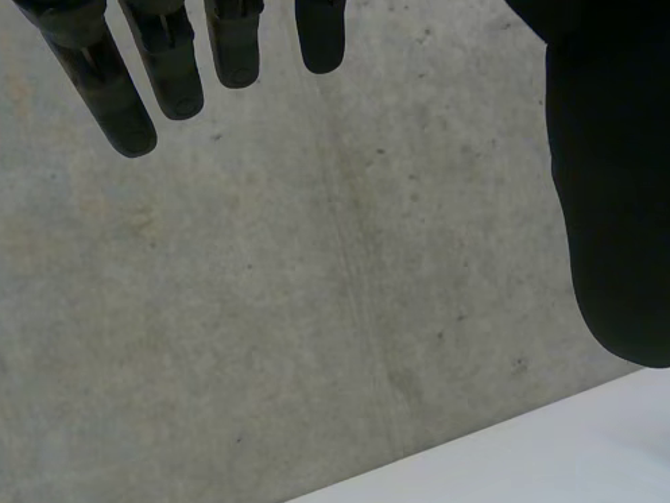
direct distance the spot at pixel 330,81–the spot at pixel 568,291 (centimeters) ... 47.1
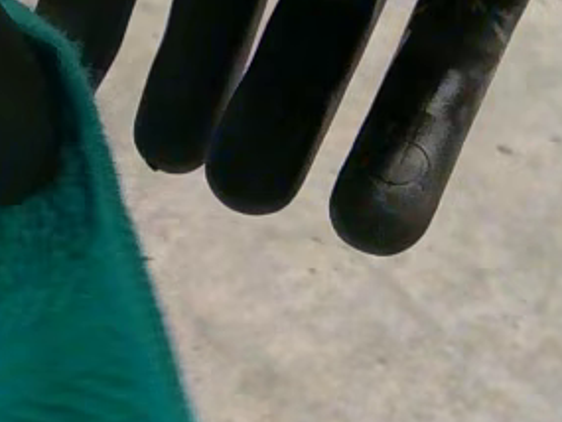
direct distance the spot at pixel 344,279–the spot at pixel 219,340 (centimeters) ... 12.3
